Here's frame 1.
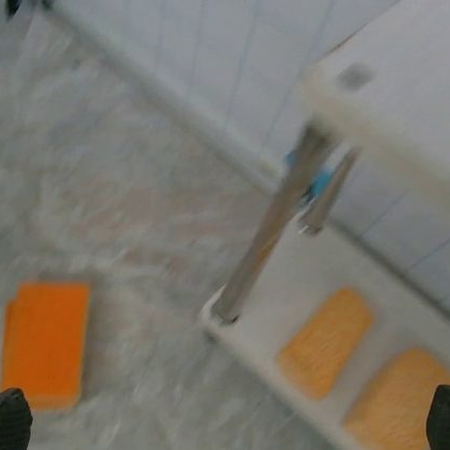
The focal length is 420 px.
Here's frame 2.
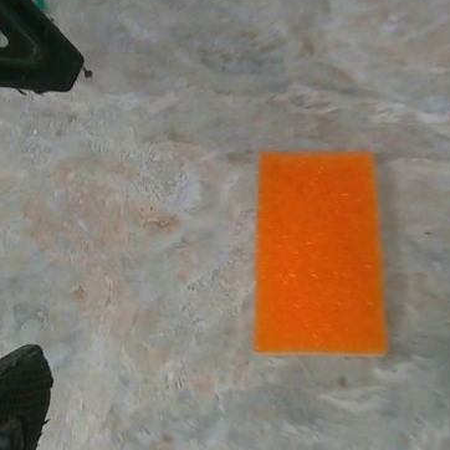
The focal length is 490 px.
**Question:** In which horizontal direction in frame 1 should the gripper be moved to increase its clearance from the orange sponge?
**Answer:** Right

